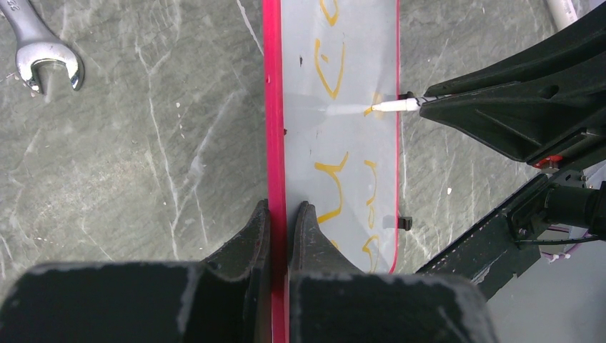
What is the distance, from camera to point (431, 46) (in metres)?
0.41

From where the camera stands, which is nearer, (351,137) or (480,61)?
(351,137)

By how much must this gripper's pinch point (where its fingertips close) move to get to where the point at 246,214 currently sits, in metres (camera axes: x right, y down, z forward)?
(-0.053, 0.026, 0.177)

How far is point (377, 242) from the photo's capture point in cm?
27.8

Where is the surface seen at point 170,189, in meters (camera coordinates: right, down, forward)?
(-0.127, 0.016, 0.296)

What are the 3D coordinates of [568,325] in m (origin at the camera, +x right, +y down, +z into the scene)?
(0.503, 0.287, 0.577)

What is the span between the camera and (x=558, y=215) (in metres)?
0.49

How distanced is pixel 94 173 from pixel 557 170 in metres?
0.36

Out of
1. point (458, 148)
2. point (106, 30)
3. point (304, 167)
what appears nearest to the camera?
point (304, 167)

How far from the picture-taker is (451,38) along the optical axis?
1.376ft

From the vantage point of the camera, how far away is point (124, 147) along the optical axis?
0.28 metres

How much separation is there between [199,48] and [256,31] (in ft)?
0.20

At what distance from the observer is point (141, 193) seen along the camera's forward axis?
0.29 metres

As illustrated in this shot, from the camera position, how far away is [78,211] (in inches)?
10.55

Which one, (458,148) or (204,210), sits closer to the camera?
(204,210)

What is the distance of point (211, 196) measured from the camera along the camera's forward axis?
1.019 feet

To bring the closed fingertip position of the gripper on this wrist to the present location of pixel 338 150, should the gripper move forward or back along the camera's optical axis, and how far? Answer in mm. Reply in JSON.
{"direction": "forward", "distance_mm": 34}

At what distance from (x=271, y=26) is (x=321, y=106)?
53mm

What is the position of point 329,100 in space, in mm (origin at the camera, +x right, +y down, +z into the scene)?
(15, -41, 171)

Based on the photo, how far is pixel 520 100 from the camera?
0.18m

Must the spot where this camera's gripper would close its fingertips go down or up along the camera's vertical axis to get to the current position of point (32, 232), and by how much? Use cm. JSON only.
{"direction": "down", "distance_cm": 3.2}

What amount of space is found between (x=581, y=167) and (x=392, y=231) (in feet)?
0.58

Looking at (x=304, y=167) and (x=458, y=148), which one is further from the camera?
(x=458, y=148)

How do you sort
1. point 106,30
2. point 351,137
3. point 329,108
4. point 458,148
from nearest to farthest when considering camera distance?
point 329,108
point 351,137
point 106,30
point 458,148

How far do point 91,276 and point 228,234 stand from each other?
296 millimetres

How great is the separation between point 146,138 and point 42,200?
0.10 m

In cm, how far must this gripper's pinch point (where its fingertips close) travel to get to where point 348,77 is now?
10.0
